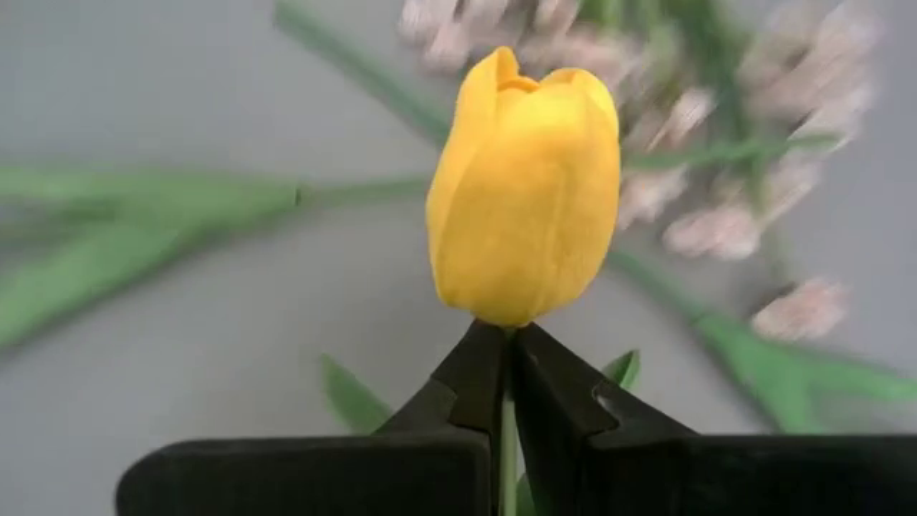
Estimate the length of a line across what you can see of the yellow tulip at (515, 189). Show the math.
Physical size ≈ 3.7 cm
Endpoints: (437, 166), (615, 220)
Size in the image = √((615 − 437)² + (220 − 166)²) = 186 px
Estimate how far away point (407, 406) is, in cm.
6.6
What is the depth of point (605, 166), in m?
0.087
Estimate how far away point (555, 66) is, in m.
0.158
